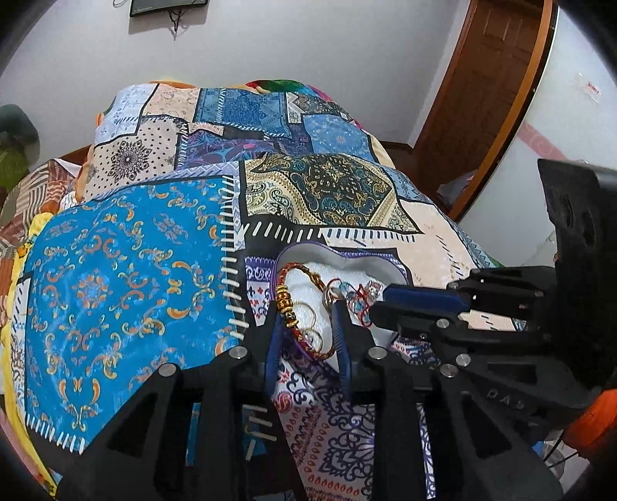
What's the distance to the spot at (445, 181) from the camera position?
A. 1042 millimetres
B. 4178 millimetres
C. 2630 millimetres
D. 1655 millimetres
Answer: D
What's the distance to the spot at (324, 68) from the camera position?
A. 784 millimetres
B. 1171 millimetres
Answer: B
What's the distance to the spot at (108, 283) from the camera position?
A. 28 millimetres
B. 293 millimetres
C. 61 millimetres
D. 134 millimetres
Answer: D
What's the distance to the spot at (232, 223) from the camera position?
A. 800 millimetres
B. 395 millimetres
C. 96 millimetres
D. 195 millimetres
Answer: D
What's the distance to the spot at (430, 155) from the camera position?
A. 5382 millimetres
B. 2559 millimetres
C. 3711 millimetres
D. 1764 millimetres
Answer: D
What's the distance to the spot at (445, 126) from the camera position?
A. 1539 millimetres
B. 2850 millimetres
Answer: A
